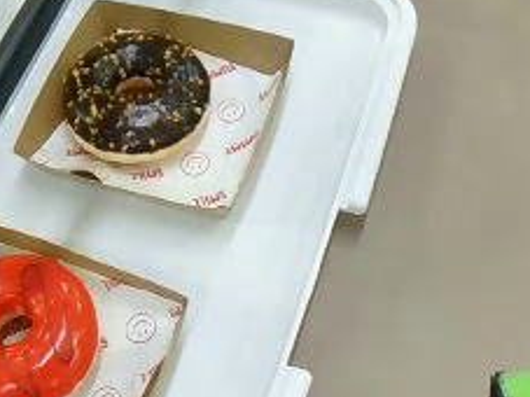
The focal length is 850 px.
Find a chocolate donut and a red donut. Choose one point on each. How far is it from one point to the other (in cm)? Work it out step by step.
Chocolate donut: at (138, 89), depth ≈ 52.5 cm
Red donut: at (29, 374), depth ≈ 43.0 cm
Difference in the image plane ≈ 16.5 cm
Depth difference = 52.5 - 43.0 = 9.5 cm
Distance = √(difference in the image plane² + depth difference²) = √(16.5² + 9.5²) = 19.0 cm
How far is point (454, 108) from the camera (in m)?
0.53
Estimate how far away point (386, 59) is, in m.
0.53
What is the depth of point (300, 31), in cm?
56.1
